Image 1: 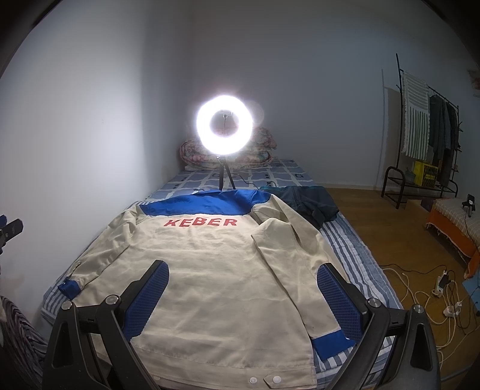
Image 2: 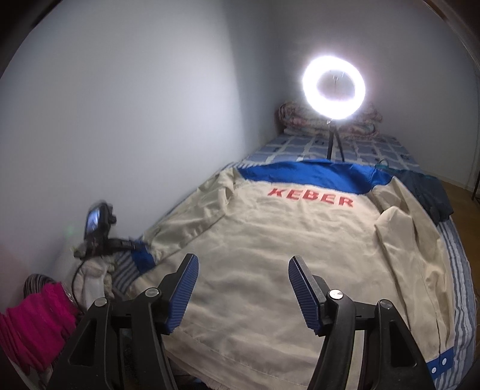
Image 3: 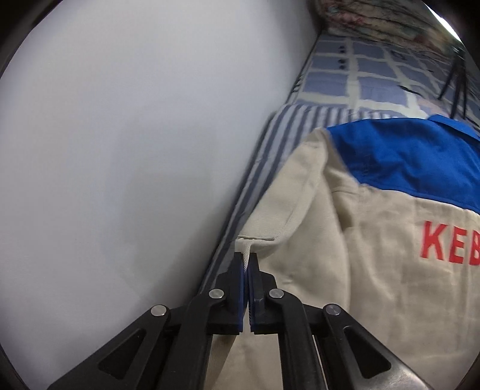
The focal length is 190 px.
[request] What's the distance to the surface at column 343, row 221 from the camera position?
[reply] 0.20 m.
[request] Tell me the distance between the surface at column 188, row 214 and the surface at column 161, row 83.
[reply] 0.15 m.
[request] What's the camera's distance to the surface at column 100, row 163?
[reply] 0.12 m.
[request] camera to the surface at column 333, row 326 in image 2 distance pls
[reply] 0.06 m.
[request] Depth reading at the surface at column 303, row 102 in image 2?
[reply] 1.06 m.
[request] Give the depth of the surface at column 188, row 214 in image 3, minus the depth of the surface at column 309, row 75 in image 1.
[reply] -1.18 m.
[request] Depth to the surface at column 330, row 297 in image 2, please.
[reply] 0.07 m.
